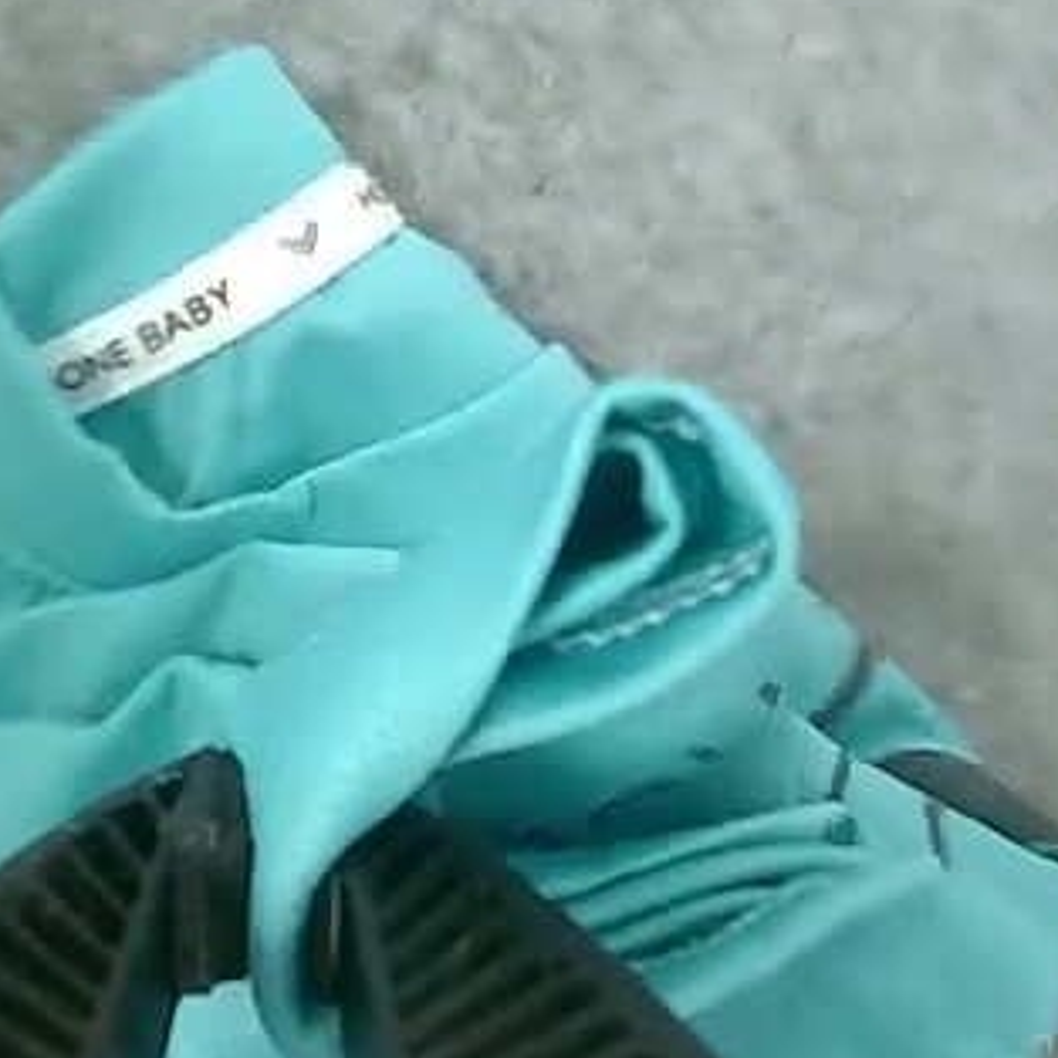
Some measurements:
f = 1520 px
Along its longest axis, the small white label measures 4.3 cm.
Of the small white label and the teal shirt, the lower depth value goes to the teal shirt.
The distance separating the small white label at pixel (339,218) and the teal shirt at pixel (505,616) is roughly 6.6 cm.
